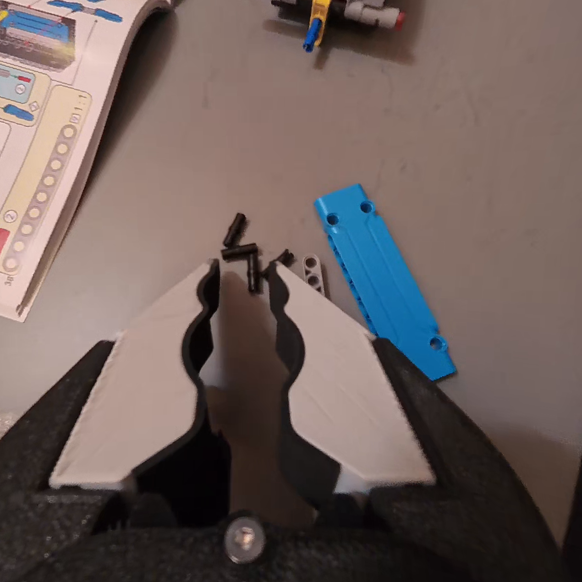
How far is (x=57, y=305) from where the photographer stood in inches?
5.84

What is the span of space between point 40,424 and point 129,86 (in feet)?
0.58

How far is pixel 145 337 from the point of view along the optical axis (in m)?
0.09

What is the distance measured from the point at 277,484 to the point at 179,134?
0.534 ft

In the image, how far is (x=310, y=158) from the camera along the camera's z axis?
180mm

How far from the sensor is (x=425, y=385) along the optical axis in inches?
3.35

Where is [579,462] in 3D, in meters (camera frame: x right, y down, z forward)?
(0.108, 0.065, 0.153)

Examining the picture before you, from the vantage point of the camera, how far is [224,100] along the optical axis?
185mm

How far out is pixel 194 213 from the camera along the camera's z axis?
0.547ft

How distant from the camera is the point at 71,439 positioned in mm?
64

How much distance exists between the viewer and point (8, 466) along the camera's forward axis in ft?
0.19

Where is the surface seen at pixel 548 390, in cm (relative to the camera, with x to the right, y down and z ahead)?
(10.1, 4.0, 16.0)

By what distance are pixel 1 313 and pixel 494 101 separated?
0.25m

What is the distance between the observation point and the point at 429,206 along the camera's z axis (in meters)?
0.18

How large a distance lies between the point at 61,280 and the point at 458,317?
0.564 ft

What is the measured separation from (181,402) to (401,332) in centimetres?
10.3

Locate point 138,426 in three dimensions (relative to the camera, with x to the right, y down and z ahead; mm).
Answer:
(-30, 26, 68)
